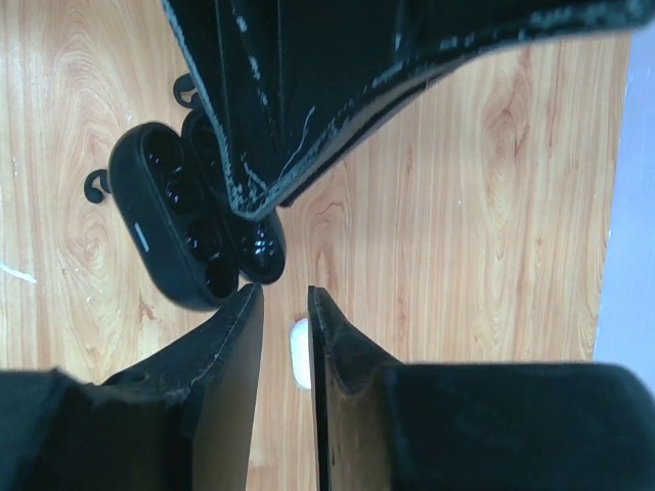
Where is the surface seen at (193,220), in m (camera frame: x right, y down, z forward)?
(-0.043, -0.008, 0.140)

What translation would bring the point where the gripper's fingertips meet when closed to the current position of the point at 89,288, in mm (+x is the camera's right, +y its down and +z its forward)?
(-174, 17, 188)

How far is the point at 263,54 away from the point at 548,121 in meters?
0.439

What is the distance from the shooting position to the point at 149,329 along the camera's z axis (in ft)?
1.174

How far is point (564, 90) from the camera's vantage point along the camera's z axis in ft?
1.520

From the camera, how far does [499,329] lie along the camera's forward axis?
1.599 ft

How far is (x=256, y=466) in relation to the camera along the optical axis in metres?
0.413

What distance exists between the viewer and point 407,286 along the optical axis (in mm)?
438

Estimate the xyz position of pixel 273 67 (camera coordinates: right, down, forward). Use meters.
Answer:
(-0.013, -0.044, 0.108)

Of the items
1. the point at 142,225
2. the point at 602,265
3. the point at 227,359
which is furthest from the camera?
the point at 602,265

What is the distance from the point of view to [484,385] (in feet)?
0.110

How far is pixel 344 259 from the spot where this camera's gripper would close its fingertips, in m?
0.262

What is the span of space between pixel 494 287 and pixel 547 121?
0.591ft

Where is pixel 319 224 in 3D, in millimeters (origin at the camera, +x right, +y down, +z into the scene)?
(-8, -19, 395)

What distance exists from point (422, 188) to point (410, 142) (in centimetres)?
4.5

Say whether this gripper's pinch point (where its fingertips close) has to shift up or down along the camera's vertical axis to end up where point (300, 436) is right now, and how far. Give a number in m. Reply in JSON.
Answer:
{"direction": "down", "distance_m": 0.167}

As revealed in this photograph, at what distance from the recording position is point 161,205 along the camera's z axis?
13.3cm

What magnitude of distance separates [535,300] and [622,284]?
0.101 metres

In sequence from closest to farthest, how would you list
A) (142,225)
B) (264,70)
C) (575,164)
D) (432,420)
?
(432,420), (264,70), (142,225), (575,164)

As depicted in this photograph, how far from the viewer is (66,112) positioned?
1.020 ft

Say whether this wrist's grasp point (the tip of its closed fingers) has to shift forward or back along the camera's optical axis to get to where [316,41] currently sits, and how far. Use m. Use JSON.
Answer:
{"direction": "back", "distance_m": 0.052}

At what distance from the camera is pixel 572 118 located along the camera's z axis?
1.553 ft

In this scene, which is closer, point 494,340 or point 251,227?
point 251,227

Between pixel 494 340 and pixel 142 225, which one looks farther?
pixel 494 340

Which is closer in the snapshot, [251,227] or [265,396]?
[251,227]

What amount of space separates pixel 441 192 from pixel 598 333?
28.1 cm

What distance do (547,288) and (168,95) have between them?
435 millimetres
